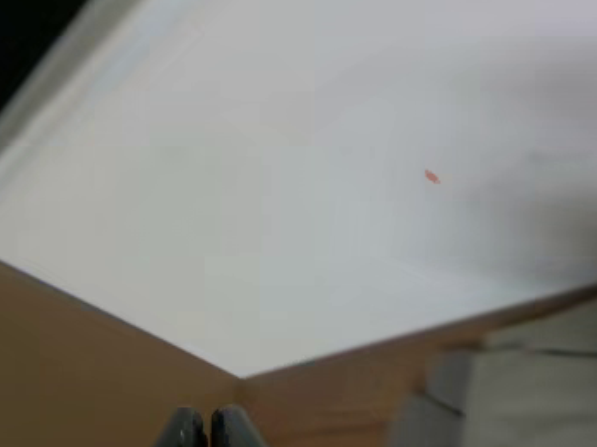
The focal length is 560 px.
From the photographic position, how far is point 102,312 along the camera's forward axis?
0.54 metres

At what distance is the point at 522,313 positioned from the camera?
1.537 feet

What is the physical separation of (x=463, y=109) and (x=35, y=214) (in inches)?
12.95

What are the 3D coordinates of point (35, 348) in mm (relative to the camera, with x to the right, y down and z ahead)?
(-240, 114, 477)

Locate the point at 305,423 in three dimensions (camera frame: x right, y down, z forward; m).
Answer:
(0.005, 0.194, 0.544)

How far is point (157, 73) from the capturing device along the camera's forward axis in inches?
12.55

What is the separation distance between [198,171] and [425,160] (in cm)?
14.6

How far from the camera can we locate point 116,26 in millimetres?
314

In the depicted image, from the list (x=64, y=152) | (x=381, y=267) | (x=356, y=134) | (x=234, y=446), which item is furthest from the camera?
(x=381, y=267)

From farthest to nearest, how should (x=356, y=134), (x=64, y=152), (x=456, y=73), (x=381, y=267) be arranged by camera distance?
(x=381, y=267) > (x=64, y=152) > (x=356, y=134) > (x=456, y=73)

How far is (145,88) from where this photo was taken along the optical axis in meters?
0.33

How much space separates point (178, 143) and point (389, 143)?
132mm

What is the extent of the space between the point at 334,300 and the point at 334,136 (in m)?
0.19

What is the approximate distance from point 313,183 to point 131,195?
0.444 feet

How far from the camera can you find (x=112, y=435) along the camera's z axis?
498mm

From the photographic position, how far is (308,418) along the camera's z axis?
54.7cm

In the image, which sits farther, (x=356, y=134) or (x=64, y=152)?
(x=64, y=152)

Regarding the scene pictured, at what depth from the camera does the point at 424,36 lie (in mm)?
291

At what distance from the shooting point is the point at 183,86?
12.78 inches

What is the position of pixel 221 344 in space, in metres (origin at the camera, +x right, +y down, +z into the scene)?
(-0.083, 0.128, 0.580)

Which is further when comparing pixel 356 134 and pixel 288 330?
pixel 288 330

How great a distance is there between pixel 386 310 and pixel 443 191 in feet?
0.51

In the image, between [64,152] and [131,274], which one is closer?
[64,152]
